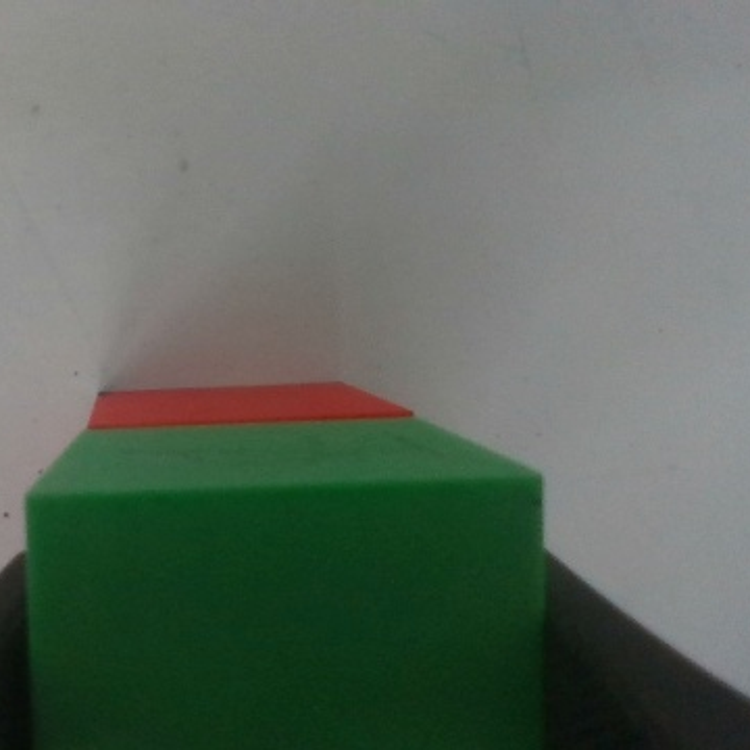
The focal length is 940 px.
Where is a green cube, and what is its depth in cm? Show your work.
Position in the image: (286, 594)
Opposite edges: (28, 566), (544, 566)
Apparent span = 544 − 28 = 516 px
True span ≈ 5.4 cm
Distance = focal length × true span ÷ apparent span = 940 × 5.4 ÷ 516 = 9.8 cm
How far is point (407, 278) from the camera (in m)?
0.199
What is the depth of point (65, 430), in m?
0.188
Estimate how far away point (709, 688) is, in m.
0.082
